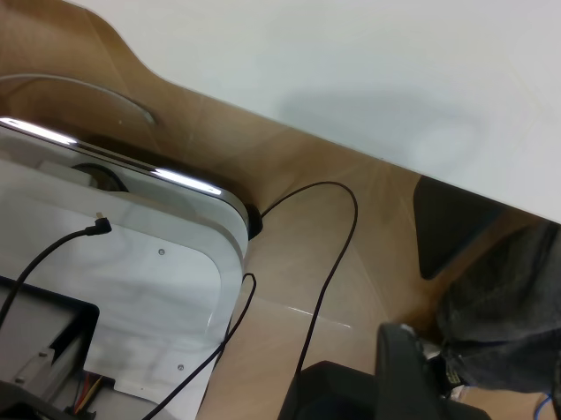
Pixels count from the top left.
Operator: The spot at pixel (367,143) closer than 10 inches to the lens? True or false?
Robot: false
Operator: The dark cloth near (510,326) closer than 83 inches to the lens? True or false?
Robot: true
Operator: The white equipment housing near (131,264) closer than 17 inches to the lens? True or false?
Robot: false
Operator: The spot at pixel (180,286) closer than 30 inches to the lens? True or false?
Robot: true
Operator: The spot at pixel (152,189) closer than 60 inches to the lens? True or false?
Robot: true
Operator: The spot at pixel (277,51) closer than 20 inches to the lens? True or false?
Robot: true
